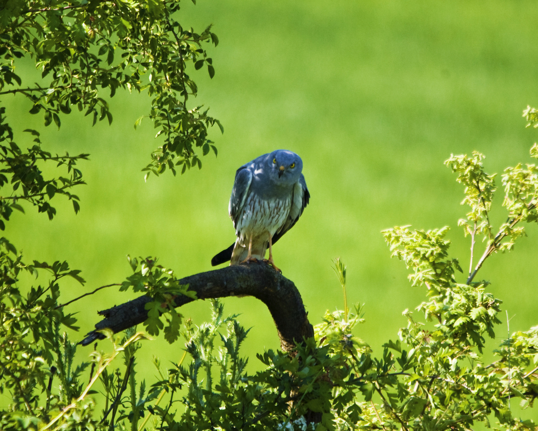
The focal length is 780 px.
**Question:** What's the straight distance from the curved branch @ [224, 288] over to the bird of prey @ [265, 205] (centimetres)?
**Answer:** 52.5

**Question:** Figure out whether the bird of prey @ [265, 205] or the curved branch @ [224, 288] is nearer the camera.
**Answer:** curved branch

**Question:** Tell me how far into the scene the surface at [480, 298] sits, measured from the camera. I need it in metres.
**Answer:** 1.412

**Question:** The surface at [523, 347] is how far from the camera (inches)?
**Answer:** 54.8

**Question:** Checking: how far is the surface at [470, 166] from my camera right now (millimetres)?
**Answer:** 1556

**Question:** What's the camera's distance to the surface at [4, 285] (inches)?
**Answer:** 47.2

